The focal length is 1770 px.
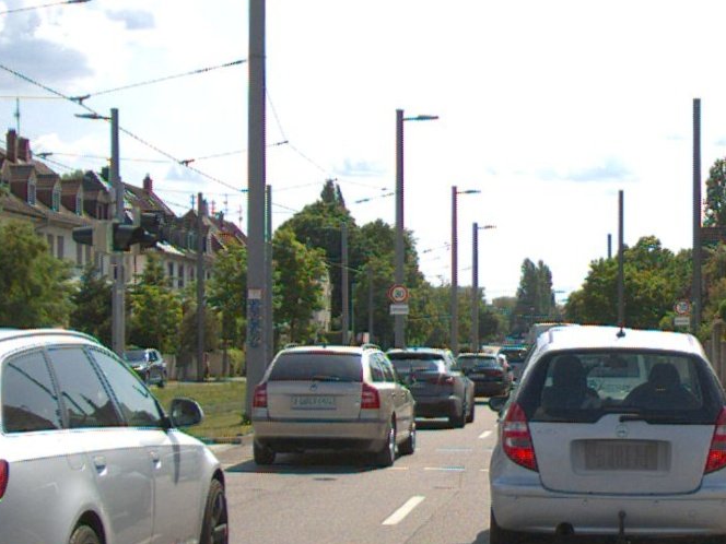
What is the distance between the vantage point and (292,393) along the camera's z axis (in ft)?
70.3

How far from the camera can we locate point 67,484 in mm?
7337

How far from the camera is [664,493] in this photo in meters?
10.9

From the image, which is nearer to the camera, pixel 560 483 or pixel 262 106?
pixel 560 483

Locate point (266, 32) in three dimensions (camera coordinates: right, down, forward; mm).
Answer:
(-1705, -4104, 32458)

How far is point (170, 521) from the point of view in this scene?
9176 mm

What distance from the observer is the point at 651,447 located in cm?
1091

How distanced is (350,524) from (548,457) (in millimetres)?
3619

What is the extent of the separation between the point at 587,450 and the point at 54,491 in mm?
4465

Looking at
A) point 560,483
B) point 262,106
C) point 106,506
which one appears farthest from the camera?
point 262,106

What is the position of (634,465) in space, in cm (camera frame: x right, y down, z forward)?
(170, 116, 1099)

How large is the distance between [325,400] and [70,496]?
14407 mm

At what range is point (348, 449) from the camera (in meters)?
21.9

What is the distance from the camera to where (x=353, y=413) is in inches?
835

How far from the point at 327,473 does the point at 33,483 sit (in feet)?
44.0

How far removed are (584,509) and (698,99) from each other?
59.5 metres

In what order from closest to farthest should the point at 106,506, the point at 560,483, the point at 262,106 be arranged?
1. the point at 106,506
2. the point at 560,483
3. the point at 262,106

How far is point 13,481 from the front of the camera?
22.2 feet

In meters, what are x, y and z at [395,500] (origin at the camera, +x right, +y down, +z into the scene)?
(0.30, 2.04, 16.53)

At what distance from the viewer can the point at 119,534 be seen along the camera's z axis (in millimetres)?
8133

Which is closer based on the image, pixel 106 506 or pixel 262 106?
pixel 106 506

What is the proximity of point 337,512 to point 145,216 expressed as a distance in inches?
392
